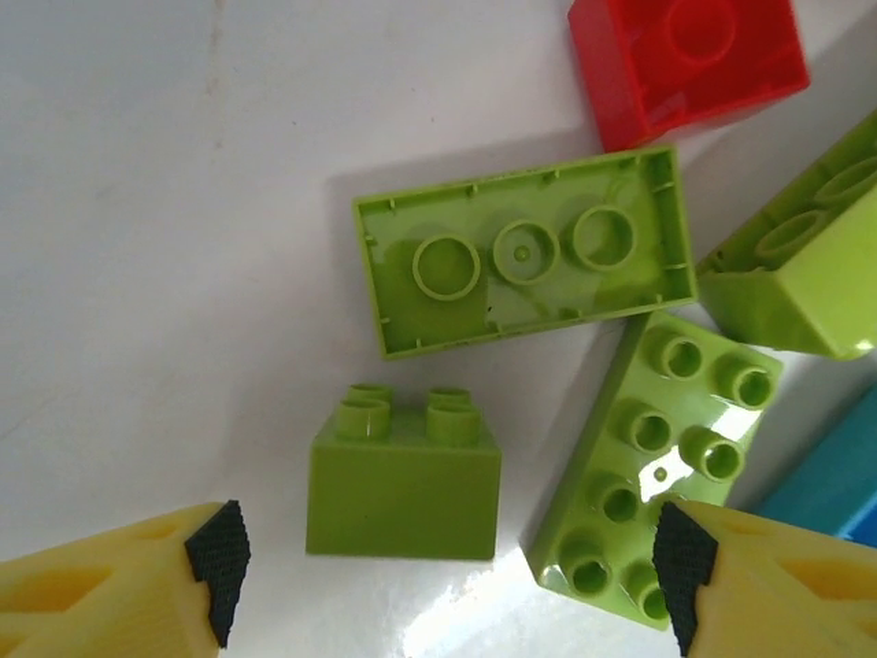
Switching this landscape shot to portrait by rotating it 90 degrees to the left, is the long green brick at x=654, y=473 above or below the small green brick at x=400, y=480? above
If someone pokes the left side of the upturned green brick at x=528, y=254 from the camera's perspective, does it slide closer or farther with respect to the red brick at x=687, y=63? closer
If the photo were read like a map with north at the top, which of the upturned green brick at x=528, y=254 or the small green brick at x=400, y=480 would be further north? the upturned green brick
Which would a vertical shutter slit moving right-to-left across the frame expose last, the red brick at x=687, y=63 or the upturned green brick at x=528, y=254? the upturned green brick
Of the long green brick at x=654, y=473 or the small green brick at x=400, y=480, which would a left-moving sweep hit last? the small green brick
